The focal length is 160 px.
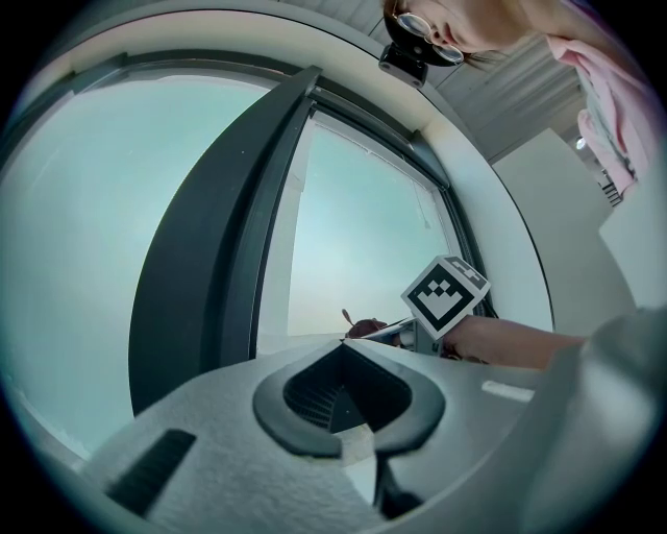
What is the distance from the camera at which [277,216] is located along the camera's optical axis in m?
0.30

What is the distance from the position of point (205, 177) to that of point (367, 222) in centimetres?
37.1

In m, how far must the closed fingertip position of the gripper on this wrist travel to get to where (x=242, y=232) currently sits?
0.17

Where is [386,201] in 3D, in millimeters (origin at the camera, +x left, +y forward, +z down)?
(-169, 509, -220)

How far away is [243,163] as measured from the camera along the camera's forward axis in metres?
0.17

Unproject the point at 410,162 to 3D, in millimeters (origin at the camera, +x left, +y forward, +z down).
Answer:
(-330, 602, -468)

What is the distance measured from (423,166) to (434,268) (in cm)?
74.1

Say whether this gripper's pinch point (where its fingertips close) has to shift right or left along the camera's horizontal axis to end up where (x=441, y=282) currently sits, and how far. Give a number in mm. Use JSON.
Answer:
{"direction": "right", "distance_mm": 100}

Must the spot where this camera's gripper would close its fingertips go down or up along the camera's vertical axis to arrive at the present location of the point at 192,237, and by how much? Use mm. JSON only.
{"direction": "up", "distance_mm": 82}

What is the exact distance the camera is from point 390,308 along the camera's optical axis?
0.37 meters

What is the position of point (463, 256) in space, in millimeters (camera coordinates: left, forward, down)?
(-578, 612, -43)

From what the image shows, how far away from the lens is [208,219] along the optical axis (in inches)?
5.37

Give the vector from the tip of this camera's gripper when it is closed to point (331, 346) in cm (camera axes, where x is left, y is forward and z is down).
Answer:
(1.1, -1.4, -0.1)

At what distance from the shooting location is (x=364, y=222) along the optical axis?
1.372 feet

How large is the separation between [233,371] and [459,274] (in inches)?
7.51

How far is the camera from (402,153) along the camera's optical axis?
22.52 inches

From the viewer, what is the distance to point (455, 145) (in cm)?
72.1

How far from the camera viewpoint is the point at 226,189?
6.07 inches

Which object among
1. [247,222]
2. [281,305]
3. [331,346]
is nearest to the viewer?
[331,346]

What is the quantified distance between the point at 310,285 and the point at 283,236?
0.353 ft

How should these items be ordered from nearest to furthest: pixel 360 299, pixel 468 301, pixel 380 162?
pixel 468 301 < pixel 360 299 < pixel 380 162

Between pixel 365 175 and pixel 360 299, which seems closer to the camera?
pixel 360 299

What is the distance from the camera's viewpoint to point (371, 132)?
19.83 inches

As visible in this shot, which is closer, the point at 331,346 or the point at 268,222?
the point at 331,346

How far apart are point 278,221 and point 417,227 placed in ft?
1.66

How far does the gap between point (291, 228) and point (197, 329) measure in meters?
0.24
